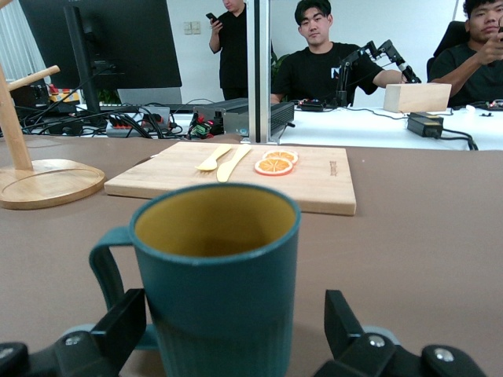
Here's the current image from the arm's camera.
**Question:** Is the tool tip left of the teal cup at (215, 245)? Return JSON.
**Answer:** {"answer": false}

